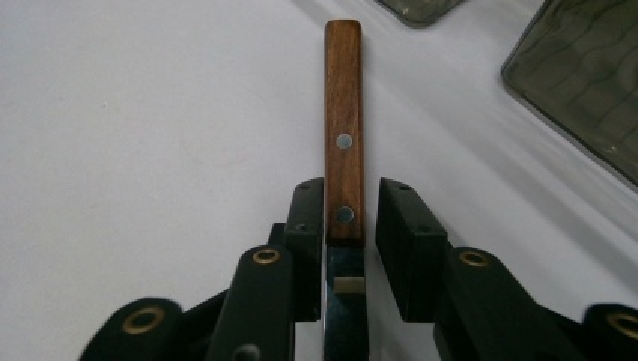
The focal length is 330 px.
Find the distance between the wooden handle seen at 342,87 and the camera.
Roughly 12.7 centimetres from the viewpoint.
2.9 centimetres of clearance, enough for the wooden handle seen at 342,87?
Yes.
